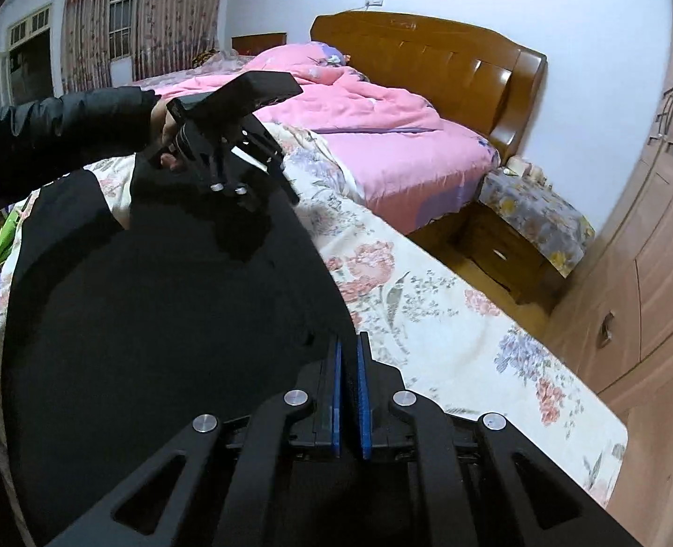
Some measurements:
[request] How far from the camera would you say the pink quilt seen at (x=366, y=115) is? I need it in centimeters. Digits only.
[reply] 99
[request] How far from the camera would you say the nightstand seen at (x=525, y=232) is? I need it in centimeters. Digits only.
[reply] 105
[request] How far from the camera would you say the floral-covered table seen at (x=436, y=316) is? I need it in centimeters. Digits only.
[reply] 27
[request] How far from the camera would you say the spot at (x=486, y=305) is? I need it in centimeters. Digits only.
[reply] 28
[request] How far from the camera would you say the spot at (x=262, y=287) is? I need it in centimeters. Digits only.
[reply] 25
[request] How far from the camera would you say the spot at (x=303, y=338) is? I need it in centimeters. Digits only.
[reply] 22
